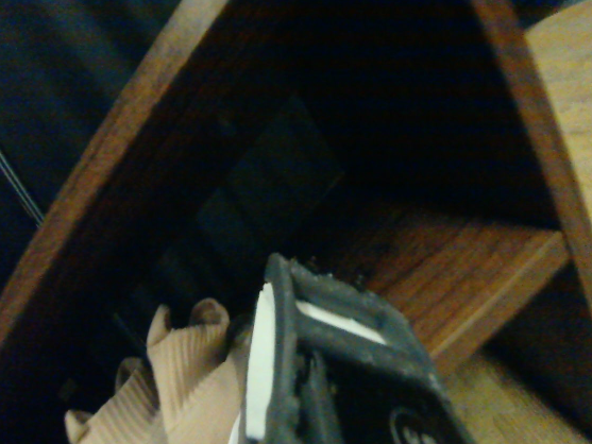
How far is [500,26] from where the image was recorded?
4.48 inches

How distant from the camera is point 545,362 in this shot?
19.8 cm

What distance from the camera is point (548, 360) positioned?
19.3cm

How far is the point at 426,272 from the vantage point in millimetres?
185
